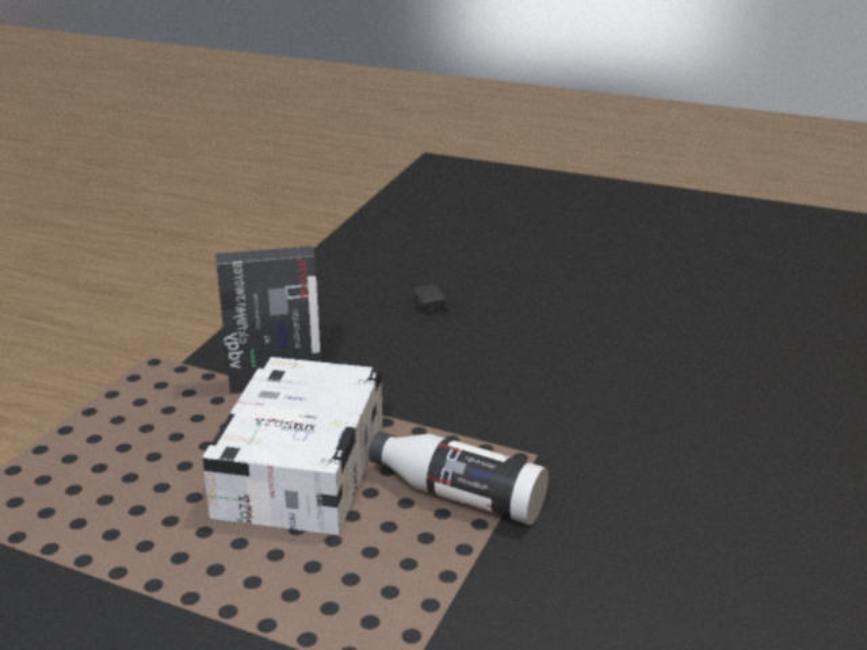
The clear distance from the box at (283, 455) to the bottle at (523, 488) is 0.7 centimetres.
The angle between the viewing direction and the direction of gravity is 61 deg.
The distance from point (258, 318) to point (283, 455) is 21.3 centimetres.
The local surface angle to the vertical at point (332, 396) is 90 deg.
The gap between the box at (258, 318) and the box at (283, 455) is 4.4 centimetres.
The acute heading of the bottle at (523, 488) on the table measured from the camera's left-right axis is 26 deg.
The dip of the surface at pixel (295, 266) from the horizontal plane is 90 deg.
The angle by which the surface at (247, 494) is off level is 90 deg.
